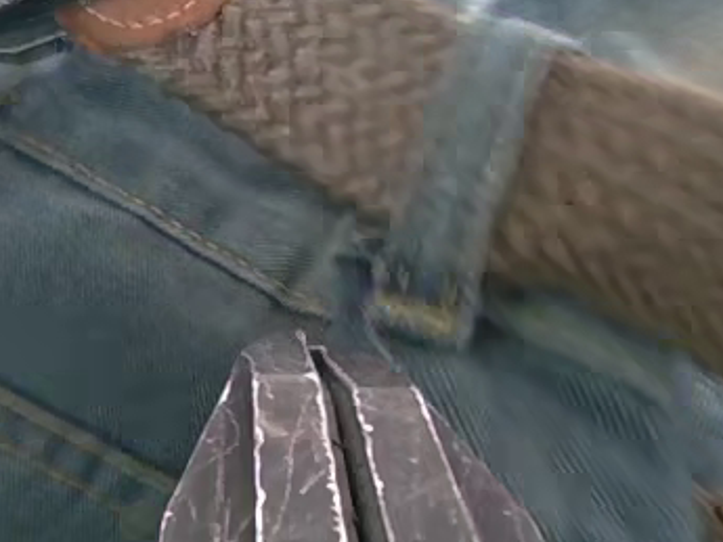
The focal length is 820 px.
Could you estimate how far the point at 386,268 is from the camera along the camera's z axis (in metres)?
0.12

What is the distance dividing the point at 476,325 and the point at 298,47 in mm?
50

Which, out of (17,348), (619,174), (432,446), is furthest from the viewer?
(17,348)

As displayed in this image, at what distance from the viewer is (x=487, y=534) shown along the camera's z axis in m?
0.07

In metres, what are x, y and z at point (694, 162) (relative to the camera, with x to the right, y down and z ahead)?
(0.041, -0.014, 0.108)

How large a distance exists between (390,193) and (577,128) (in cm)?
2.5

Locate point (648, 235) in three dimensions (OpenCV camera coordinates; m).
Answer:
(0.036, -0.005, 0.109)

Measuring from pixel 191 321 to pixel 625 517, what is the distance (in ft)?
0.27

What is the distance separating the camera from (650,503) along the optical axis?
120 mm

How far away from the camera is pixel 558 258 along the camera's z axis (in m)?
0.11

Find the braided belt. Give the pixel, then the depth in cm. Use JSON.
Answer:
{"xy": [319, 63], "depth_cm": 12.2}

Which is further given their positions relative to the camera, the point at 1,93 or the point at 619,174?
the point at 1,93

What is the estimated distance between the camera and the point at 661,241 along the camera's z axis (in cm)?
10.9

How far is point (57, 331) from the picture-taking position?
0.15 metres

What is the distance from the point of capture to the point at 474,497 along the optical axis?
0.228 ft

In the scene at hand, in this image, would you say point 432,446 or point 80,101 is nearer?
point 432,446

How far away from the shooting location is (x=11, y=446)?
5.73 inches

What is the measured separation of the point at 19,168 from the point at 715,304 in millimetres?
140
